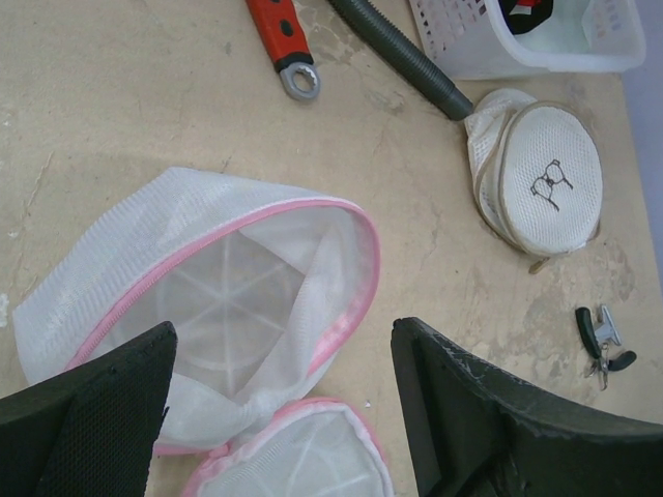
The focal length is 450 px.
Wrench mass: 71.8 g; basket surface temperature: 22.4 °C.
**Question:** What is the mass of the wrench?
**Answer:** The wrench has a mass of 71.8 g.

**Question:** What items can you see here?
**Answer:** There are white mesh bags with pink trim, a round cream mesh bag, a red-handled wrench, a ribbed grey hose, a white plastic basket and a small tool with black handles.

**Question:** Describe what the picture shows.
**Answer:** Between two black gripper fingers, mesh bags lie on a worn beige surface, with a few tools, a hose and a white basket around them.

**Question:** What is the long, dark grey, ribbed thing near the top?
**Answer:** It looks like a flexible corrugated hose.

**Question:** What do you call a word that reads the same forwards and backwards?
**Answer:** A palindrome

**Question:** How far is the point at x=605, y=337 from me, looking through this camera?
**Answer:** In this image, the depth of the point at x=605, y=337 is roughly 20.5 in.

